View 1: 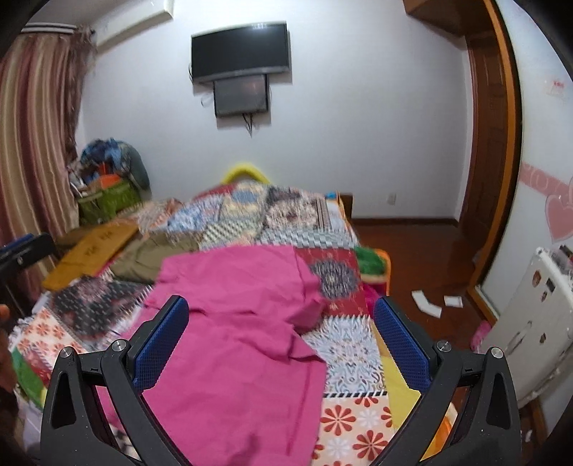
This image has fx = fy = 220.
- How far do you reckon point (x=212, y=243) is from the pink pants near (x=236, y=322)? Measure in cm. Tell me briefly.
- roughly 42.0 centimeters
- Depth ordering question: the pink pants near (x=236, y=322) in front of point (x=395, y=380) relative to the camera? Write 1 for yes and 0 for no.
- 0
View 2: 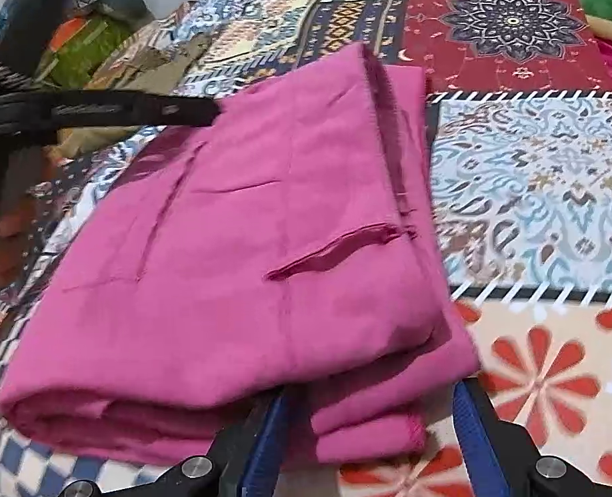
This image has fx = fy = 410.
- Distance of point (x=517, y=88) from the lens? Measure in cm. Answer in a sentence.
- The camera is 22.9 centimeters from point (x=517, y=88).
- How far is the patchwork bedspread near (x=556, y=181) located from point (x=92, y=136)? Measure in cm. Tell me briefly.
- Around 52.5 centimeters, point to point.
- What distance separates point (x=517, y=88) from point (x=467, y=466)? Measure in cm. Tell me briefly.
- ~23.5 centimeters
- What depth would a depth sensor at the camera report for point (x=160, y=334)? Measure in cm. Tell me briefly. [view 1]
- Around 7.7 centimeters.
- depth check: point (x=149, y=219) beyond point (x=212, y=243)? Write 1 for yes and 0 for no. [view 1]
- 1
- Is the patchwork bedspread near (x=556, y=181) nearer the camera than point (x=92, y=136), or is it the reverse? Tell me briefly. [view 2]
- Closer: the patchwork bedspread near (x=556, y=181)
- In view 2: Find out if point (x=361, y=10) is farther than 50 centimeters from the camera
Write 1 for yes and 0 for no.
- 0
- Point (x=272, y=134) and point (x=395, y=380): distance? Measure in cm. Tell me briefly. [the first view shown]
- About 163.2 centimeters.
